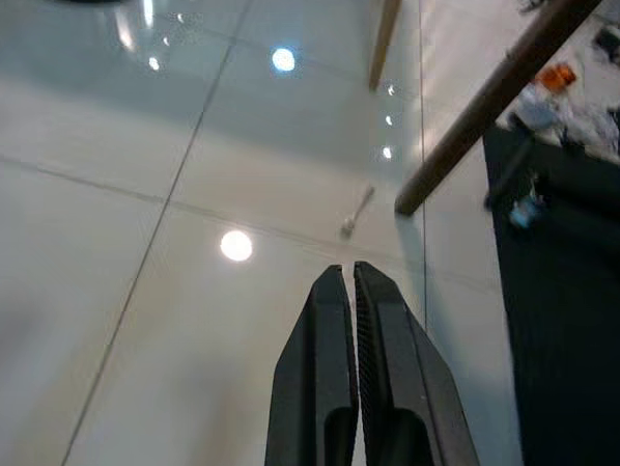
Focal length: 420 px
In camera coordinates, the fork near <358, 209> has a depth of 92.8cm.
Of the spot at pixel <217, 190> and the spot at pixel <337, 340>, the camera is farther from the spot at pixel <217, 190>.
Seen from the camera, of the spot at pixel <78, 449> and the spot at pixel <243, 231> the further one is the spot at pixel <243, 231>.
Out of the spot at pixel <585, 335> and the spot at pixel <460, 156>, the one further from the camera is the spot at pixel <585, 335>.
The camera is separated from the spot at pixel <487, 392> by 81.3cm.
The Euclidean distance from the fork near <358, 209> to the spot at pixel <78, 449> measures 65.5cm.
